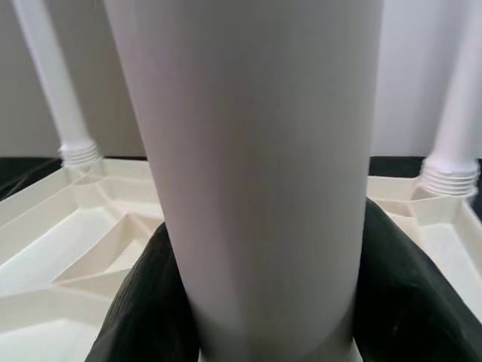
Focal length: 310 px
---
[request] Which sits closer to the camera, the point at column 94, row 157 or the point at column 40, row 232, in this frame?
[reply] The point at column 40, row 232 is the nearer one.
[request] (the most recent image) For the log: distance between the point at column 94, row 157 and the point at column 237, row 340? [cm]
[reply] Close to 38.4 cm.
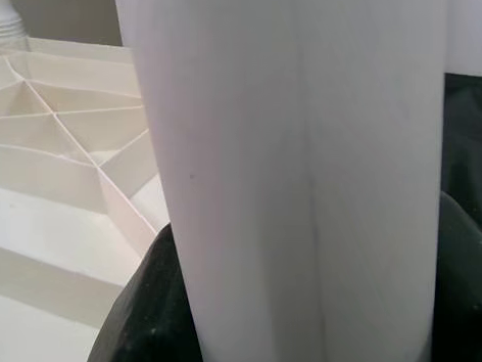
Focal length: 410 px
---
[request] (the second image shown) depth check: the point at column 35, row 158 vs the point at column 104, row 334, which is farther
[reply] The point at column 35, row 158, it's more distant.
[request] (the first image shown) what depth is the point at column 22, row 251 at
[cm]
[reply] 27.3 cm, roughly.
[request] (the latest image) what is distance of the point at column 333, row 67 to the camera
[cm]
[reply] About 5.0 cm.
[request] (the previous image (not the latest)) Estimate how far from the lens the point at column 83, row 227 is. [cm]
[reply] It's about 31.9 cm away.
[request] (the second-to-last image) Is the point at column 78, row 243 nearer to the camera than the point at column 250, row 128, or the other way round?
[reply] The nearer one is the point at column 250, row 128.
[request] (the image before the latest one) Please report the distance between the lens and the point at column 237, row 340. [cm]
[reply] That's 5.9 cm.
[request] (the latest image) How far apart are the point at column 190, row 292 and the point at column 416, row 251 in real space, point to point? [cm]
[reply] 3.1 cm
